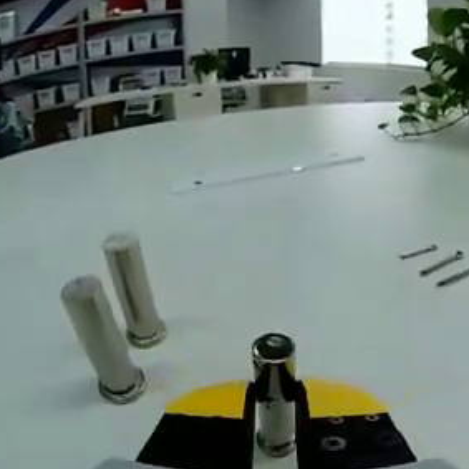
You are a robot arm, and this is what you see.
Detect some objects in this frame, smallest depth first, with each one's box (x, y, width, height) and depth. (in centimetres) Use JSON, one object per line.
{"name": "white desk", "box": [76, 76, 265, 58], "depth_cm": 287.4}
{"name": "green potted plant", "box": [189, 50, 36, 33], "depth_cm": 323.0}
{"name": "white storage bin", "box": [17, 53, 19, 22], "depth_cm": 382.8}
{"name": "white storage bin", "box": [56, 43, 22, 23], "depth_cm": 405.9}
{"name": "white storage bin", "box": [108, 35, 21, 21], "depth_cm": 437.4}
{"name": "white storage bin", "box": [131, 31, 21, 20], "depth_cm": 450.5}
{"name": "white storage bin", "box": [161, 66, 25, 19], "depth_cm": 485.7}

